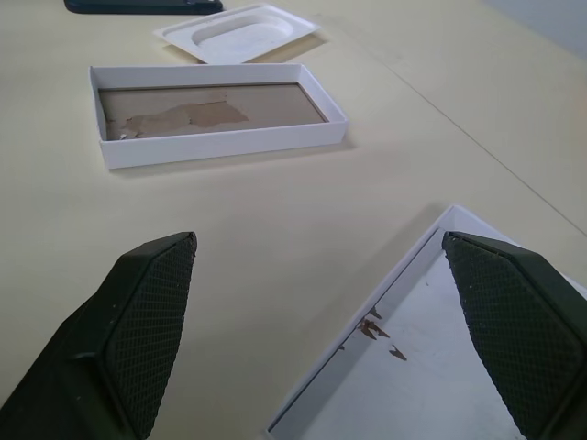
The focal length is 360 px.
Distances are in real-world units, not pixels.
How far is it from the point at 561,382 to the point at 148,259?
0.08 meters

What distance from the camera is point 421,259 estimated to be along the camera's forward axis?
20.8 centimetres

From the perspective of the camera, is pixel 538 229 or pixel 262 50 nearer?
pixel 538 229

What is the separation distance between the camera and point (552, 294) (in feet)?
0.21

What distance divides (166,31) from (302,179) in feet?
0.76

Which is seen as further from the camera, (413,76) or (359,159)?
(413,76)

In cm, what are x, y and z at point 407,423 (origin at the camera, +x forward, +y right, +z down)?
(15.1, 5.0, 8.6)

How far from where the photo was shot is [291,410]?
0.15 metres

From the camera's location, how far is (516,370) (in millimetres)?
71

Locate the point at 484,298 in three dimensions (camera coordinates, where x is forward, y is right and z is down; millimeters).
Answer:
(83, 45, 18)

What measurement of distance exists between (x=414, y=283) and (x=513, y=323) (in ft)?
0.42

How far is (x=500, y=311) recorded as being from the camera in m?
0.08

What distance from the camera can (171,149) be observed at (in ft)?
0.75

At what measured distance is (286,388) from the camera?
154 mm

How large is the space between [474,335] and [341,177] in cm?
17.5

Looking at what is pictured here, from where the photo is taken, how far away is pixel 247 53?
354 millimetres

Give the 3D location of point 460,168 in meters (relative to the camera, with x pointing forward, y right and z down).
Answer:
(0.282, 0.135, -0.040)

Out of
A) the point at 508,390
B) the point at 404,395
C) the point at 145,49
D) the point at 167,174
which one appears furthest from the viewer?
the point at 145,49

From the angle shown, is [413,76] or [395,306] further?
[413,76]

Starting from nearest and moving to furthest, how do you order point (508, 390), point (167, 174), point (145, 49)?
point (508, 390) < point (167, 174) < point (145, 49)

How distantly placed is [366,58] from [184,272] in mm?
366

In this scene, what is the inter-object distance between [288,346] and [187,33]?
32.7 cm

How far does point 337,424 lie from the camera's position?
147 millimetres
